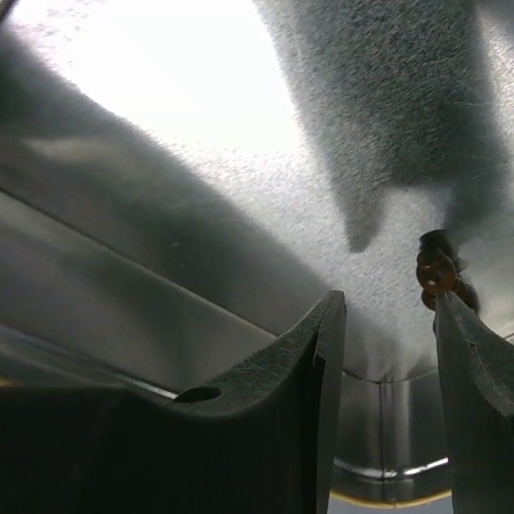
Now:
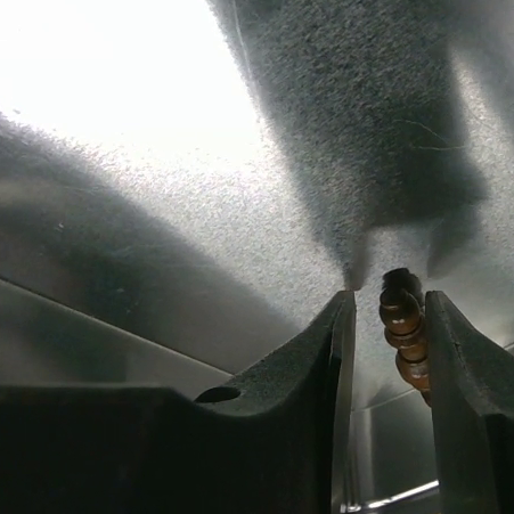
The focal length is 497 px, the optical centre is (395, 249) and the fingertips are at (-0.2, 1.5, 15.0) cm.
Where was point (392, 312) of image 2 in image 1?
[429, 273]
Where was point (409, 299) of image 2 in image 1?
[446, 261]
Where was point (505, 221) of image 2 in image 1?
out of view
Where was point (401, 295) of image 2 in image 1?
[438, 256]
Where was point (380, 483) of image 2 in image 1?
[415, 452]
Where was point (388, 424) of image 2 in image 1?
[425, 395]
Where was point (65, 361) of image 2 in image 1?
[128, 309]
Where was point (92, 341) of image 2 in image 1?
[150, 292]
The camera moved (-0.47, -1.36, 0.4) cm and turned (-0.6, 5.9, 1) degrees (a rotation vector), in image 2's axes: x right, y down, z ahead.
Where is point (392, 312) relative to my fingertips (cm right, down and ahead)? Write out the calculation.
Match in image 1: (429, 273)
Lens distortion: small
Corrected for the turn = (429, 273) rotated by (0.6, -5.9, -1) degrees = (378, 268)
Parallax in y = 268 - 312 = -44 px
Pixels from centre = 268 - 249 = 19 px
Depth = (focal length * move down - pixels from centre * move ahead) / parallax = (497 * (-1.36) - 19 * 0.4) / (-44) = (-675.92 - 7.6) / (-44) = -683.52 / (-44) = 15.5 cm
Right of the camera = (x - centre x) * depth / focal length = (392 - 395) * 15.5 / 497 = -0.1 cm
Down from the camera = (y - centre y) * depth / focal length = (312 - 249) * 15.5 / 497 = 2.0 cm
From the fingertips = (right, down, depth) - fingertips = (-0.1, 2.0, 15.5) - (-0.2, 1.5, 15.0) = (0.1, 0.5, 0.5) cm
If I closed now, would that point be between the fingertips? yes
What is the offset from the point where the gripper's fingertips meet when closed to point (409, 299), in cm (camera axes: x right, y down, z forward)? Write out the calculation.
Match in image 1: (446, 261)
Lens distortion: small
Corrected for the turn = (446, 261) rotated by (0.6, -5.9, -1) degrees = (395, 255)
Parallax in y = 255 - 299 = -44 px
Pixels from centre = 255 - 249 = 6 px
Depth = (focal length * move down - pixels from centre * move ahead) / parallax = (497 * (-1.36) - 6 * 0.4) / (-44) = (-675.92 - 2.4) / (-44) = -678.32 / (-44) = 15.4 cm
Right of the camera = (x - centre x) * depth / focal length = (409 - 395) * 15.4 / 497 = 0.4 cm
Down from the camera = (y - centre y) * depth / focal length = (299 - 249) * 15.4 / 497 = 1.5 cm
From the fingertips = (right, down, depth) - fingertips = (0.4, 1.5, 15.4) - (-0.2, 1.5, 15.0) = (0.6, 0.0, 0.4) cm
If I closed now, would that point be between the fingertips? yes
